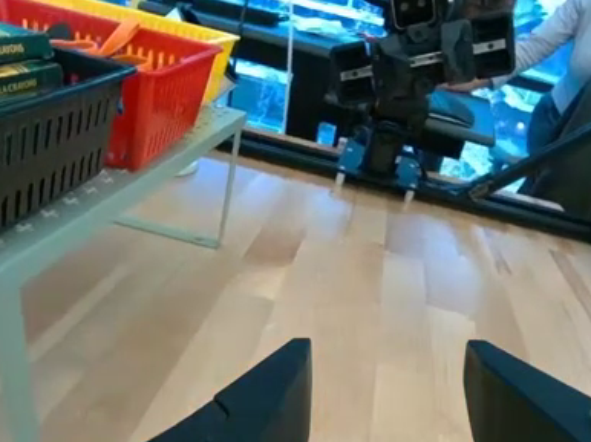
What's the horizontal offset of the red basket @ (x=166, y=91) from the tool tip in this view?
left 0.101 m
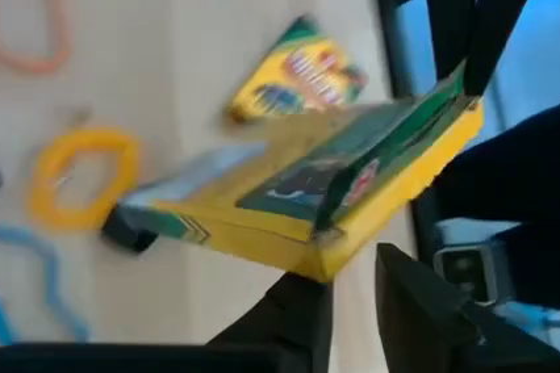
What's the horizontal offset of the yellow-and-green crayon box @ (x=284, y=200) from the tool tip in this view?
left 0.016 m
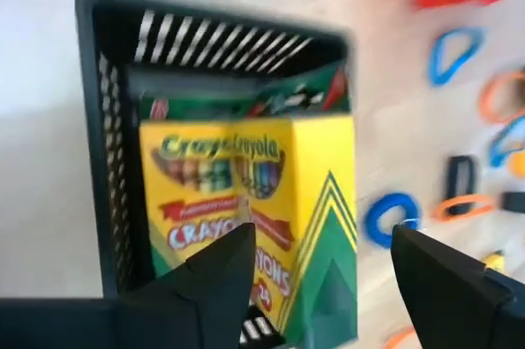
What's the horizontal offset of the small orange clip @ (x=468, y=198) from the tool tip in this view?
right 0.174 m
